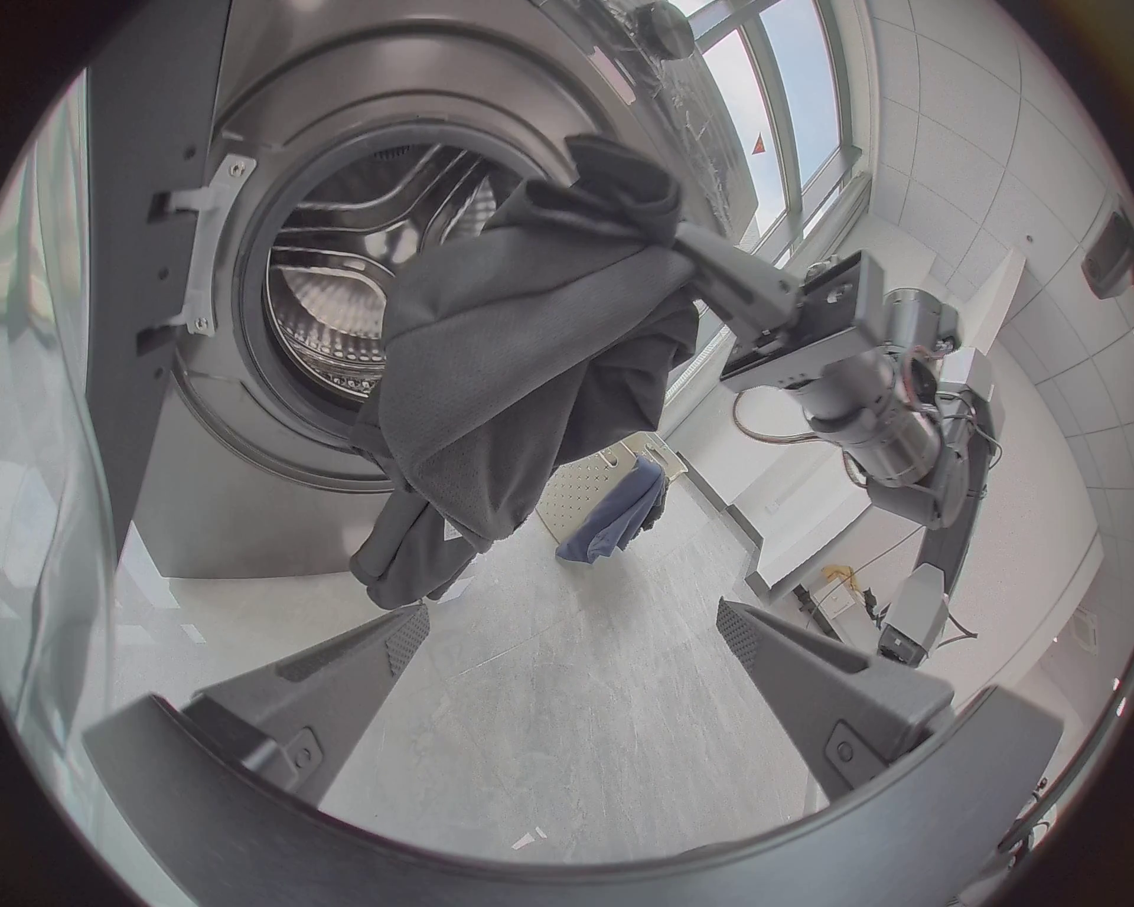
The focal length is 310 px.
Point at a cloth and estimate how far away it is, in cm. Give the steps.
Location: (620, 515)
Edges: (579, 561), (661, 468)
Size in pixels = sqrt((661 - 579)^2 + (561 - 468)^2) = 124 px
Actual size: about 31.7 cm
Distance from the camera = focal length * actual size / size in pixels = 310 * 31.7 / 124 = 79.2 cm
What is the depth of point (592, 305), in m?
0.108
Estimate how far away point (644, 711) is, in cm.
57.9
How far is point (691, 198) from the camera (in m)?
0.273
